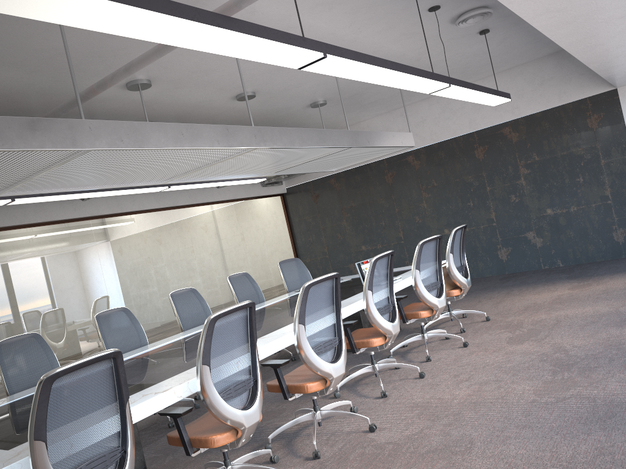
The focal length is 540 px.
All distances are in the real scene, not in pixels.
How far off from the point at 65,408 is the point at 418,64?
6311mm

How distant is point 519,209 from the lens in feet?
30.0

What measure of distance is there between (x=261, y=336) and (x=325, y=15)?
2.90 m

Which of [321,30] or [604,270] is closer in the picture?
[321,30]

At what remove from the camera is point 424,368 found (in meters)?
5.03

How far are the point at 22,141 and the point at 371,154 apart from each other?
4.91 metres

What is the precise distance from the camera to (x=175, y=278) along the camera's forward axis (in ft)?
30.2

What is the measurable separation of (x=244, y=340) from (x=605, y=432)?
214 centimetres

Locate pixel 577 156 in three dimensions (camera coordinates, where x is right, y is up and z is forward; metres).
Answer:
(4.16, 1.24, 8.53)

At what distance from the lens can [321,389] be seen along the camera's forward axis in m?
3.78

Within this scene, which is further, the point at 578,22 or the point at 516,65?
the point at 516,65

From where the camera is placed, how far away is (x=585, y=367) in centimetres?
411

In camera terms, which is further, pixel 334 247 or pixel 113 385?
pixel 334 247

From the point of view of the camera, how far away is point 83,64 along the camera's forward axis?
4.74m

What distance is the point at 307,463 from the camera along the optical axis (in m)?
3.55

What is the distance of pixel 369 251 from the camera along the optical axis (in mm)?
10912

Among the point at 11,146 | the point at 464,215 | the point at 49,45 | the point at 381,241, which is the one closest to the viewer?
the point at 11,146

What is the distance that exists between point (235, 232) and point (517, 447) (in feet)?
26.4

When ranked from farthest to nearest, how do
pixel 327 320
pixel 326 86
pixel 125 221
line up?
pixel 125 221 > pixel 326 86 > pixel 327 320

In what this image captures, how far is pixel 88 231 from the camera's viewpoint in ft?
26.5

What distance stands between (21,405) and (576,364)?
13.5 feet

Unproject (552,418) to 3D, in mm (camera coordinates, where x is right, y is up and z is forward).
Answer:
(1495, -1147, 3386)

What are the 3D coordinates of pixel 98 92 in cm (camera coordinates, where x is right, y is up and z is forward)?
(-191, 127, 484)
